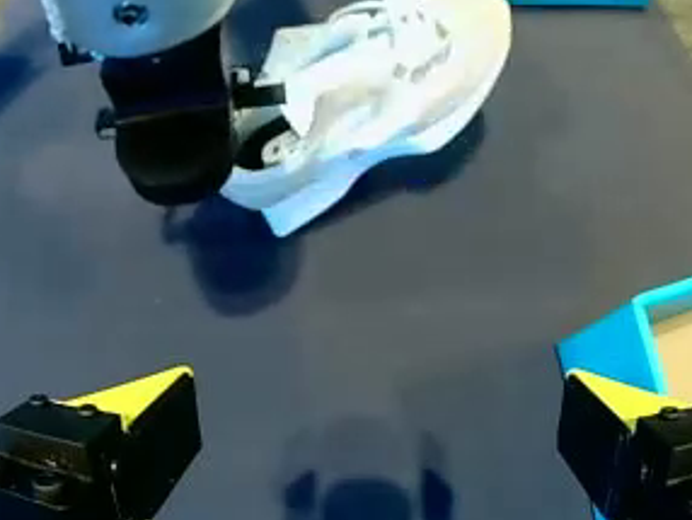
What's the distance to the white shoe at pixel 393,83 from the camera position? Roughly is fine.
around 14 inches
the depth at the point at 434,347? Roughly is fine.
around 17 inches
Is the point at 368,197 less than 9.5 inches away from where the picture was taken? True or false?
false
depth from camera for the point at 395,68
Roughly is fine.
around 14 inches
